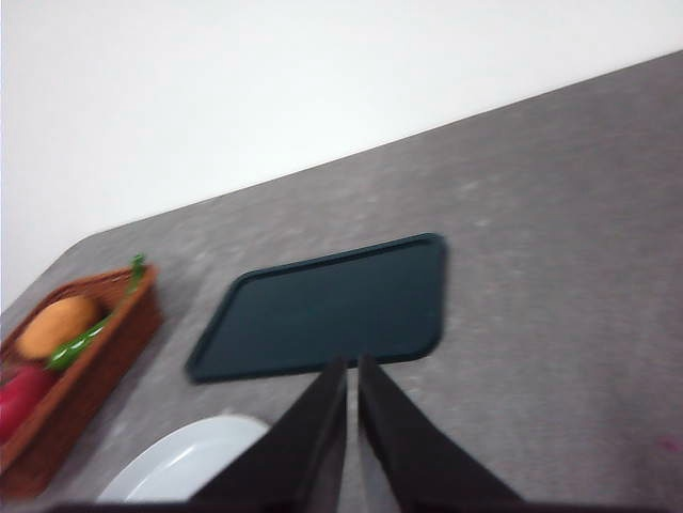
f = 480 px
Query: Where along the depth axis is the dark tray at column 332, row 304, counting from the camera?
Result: approx. 47.7cm
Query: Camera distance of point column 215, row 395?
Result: approx. 44.7cm
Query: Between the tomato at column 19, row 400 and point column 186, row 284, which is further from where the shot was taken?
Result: point column 186, row 284
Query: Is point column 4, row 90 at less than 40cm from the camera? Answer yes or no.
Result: no
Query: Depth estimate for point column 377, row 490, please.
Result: approx. 9.4cm
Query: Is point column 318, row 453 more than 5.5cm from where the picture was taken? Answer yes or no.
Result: yes
